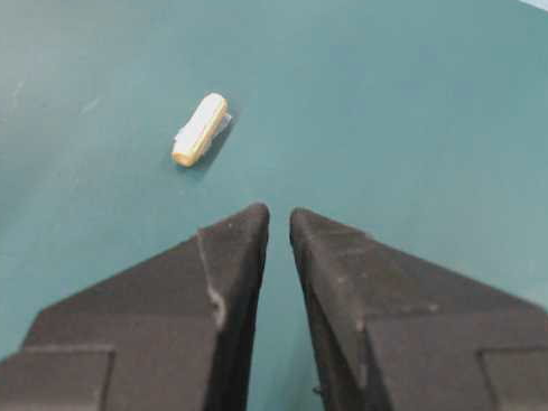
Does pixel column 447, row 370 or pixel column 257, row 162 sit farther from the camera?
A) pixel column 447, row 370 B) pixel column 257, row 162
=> B) pixel column 257, row 162
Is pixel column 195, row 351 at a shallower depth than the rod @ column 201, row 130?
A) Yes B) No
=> A) Yes
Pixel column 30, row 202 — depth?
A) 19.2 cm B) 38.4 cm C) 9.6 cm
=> A) 19.2 cm
